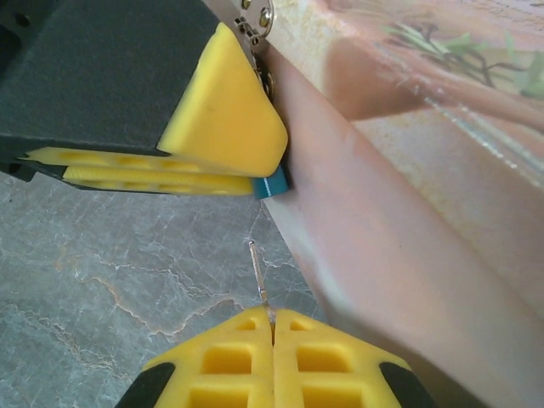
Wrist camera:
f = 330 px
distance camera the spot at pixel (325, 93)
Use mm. ~75 millimeters
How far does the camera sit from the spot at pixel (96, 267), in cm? ~26.3 centimeters
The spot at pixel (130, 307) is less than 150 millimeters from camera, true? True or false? false
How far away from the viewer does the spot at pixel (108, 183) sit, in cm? ~10.8 centimeters
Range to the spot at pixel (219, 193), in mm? ~121 millimeters
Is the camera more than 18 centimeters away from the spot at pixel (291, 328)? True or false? false
